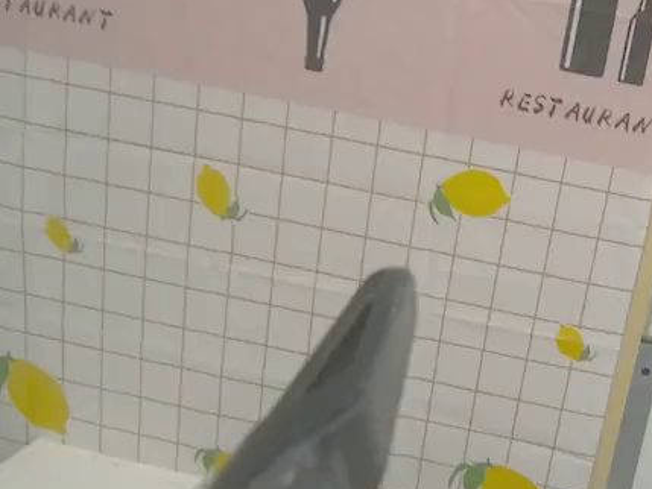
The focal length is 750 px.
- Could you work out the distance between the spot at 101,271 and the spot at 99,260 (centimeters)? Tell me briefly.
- distance from the spot at 101,271 to the spot at 99,260 is roughly 1.3 centimeters
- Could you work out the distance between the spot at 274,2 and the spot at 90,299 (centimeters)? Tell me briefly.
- distance from the spot at 274,2 to the spot at 90,299 is roughly 41.7 centimeters
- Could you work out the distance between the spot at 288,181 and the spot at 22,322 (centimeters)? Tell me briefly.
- distance from the spot at 288,181 to the spot at 22,322 is roughly 39.1 centimeters
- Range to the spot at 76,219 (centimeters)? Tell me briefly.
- The camera is separated from the spot at 76,219 by 95.5 centimeters.
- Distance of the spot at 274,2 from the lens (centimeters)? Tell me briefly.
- The spot at 274,2 lies at roughly 80.8 centimeters from the camera.
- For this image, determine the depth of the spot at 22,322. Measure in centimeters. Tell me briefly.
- The camera sees the spot at 22,322 at a depth of 102.2 centimeters.
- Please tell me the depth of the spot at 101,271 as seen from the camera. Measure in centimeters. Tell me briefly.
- The distance from the camera to the spot at 101,271 is 96.4 centimeters.
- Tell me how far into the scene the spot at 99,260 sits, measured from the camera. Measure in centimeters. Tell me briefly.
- Measured from the camera, the spot at 99,260 is 96.0 centimeters away.
